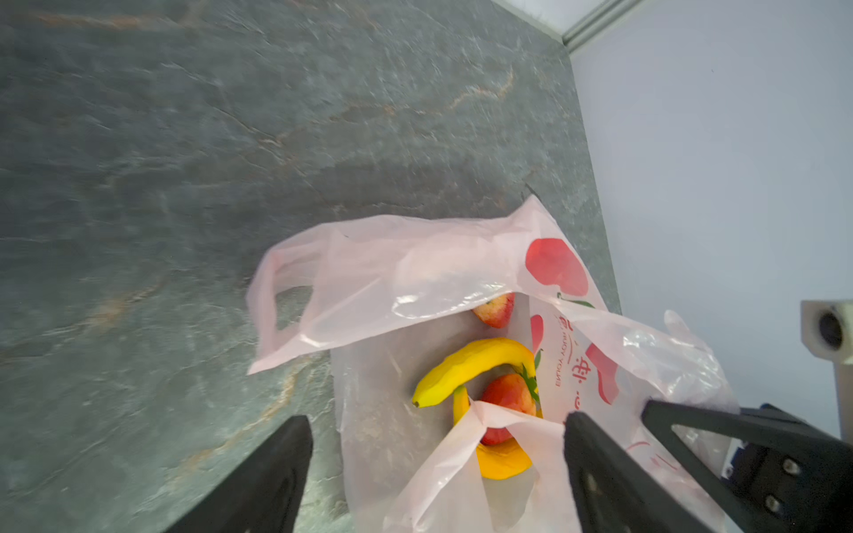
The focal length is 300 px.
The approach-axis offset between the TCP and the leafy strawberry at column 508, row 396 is 0.163 metres.
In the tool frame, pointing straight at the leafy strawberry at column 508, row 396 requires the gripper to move down.
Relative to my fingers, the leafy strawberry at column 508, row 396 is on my right.
